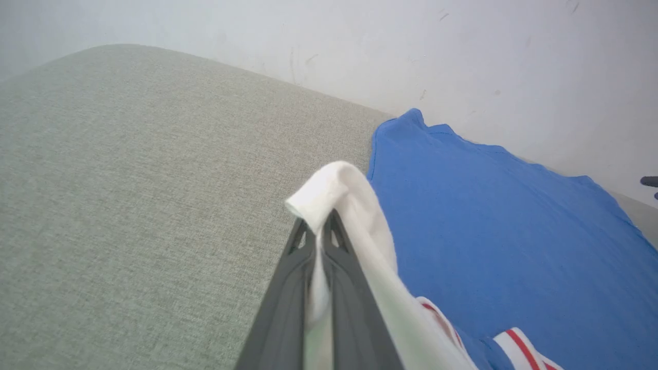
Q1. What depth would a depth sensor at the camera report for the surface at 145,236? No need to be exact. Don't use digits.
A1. six inches

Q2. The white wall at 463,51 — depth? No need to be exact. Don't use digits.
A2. seventeen inches

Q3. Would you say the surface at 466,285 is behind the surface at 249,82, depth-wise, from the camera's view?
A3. no

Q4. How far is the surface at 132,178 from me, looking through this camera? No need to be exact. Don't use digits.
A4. seven inches

